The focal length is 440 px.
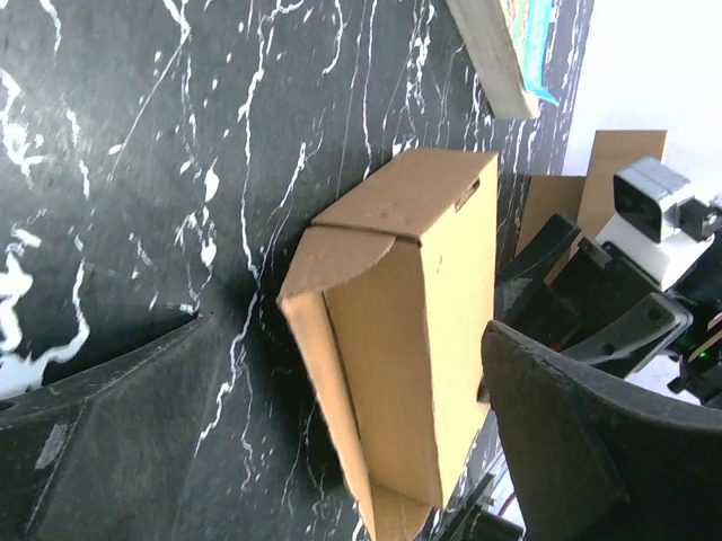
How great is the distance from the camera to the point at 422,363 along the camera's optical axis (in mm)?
191

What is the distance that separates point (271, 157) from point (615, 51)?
764mm

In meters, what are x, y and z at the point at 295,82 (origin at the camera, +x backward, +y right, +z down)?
(-0.165, -0.022, -0.071)

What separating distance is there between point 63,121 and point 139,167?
0.02 meters

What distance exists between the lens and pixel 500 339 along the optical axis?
129mm

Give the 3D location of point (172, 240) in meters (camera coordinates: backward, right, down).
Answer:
(-0.133, -0.055, -0.010)

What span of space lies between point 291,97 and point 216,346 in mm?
95

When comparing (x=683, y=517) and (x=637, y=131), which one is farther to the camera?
(x=637, y=131)

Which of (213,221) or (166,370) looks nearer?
(166,370)

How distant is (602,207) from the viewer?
418 millimetres

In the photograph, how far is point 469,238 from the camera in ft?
0.67

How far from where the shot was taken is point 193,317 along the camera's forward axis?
0.14 metres

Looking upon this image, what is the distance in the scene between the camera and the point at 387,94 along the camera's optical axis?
0.22m

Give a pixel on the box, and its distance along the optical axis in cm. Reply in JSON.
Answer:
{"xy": [395, 338], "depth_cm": 19.2}

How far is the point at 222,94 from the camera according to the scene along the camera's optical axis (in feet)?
0.46

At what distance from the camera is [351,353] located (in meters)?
0.21

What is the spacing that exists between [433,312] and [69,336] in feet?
0.41

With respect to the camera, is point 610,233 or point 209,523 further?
point 610,233
